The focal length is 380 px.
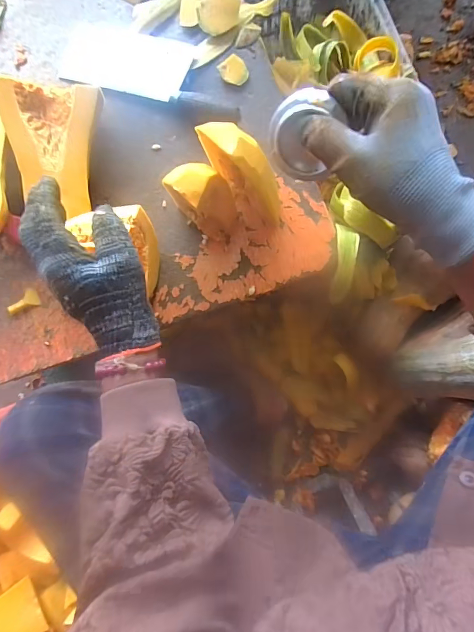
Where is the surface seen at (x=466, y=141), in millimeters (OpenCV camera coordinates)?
(494, -377, 821)

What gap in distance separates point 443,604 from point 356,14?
0.759 metres

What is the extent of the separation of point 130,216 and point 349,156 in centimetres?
28.5

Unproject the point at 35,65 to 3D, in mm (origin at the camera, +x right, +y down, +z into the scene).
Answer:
(-295, -369, 559)

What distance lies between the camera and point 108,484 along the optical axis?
290mm

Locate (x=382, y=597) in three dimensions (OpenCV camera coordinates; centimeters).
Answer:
(8.7, 16.9, 22.8)

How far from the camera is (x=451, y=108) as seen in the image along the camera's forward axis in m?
0.828

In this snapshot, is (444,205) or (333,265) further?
(333,265)

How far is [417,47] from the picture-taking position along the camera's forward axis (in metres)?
0.857

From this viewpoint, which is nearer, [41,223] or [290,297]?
[41,223]

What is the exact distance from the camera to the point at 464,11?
2.781ft

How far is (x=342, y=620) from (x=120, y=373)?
0.224 metres

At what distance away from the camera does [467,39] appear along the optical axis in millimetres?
849

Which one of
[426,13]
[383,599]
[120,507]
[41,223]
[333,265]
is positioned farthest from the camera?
[426,13]

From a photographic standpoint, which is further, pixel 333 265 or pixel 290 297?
pixel 290 297

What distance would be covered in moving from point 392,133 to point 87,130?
1.302ft

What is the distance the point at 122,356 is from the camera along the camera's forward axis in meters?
0.311

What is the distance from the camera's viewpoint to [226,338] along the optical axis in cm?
79.0

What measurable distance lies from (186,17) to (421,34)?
2.021 ft

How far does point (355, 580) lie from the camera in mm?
246

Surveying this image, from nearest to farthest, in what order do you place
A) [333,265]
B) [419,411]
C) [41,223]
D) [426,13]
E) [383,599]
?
[383,599], [41,223], [333,265], [419,411], [426,13]

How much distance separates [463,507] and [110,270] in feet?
1.262

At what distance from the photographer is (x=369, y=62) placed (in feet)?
1.929
